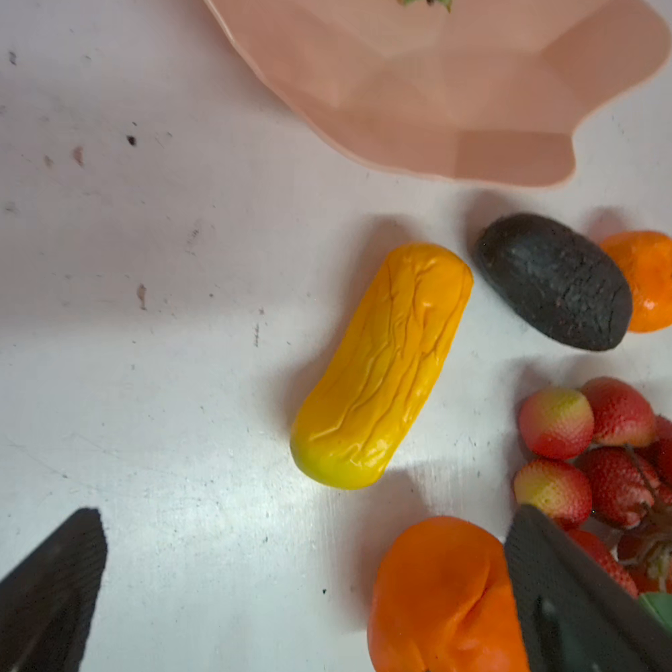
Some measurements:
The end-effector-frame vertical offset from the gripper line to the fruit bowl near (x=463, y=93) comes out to 64 mm up.
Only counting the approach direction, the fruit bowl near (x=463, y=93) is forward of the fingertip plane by 195 mm.
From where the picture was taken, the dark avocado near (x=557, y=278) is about 231 mm away.
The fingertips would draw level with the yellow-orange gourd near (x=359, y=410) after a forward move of 91 mm.
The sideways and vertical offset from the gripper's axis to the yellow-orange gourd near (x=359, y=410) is 29 mm to the right and 47 mm down.
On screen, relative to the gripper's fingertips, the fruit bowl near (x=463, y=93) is higher.
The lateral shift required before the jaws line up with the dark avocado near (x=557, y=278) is 135 mm to the right.
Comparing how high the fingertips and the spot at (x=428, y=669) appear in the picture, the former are higher.
